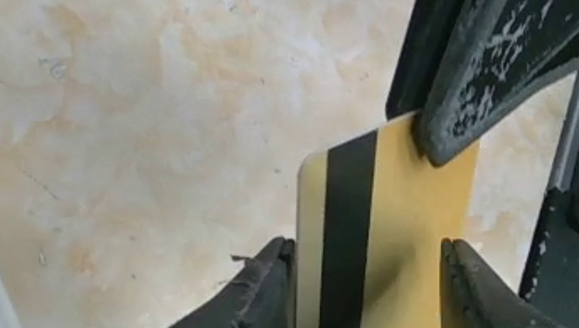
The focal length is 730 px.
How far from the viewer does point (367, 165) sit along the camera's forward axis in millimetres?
129

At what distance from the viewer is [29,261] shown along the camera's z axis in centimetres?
29.7

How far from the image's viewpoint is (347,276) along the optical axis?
13.7 centimetres

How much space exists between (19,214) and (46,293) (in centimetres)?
3.4

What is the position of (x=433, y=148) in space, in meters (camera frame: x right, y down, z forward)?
(0.027, -0.003, 0.134)

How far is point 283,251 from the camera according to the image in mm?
135

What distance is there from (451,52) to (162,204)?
0.223 metres

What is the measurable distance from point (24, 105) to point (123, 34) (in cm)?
6.1

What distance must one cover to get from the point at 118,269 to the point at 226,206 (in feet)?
0.195

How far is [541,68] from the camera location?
14.3 cm

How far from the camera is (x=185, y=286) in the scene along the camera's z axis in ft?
1.053

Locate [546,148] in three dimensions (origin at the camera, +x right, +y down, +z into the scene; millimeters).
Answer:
(170, -10, 466)

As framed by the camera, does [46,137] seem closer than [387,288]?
No

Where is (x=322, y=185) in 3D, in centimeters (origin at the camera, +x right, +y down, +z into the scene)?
(0.6, 0.4, 12.1)

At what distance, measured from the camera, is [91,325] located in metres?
0.298

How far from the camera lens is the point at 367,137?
0.126m

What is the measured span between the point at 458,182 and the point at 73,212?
0.665ft

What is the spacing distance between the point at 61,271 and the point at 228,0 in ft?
0.559

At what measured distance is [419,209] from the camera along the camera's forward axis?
0.147 metres
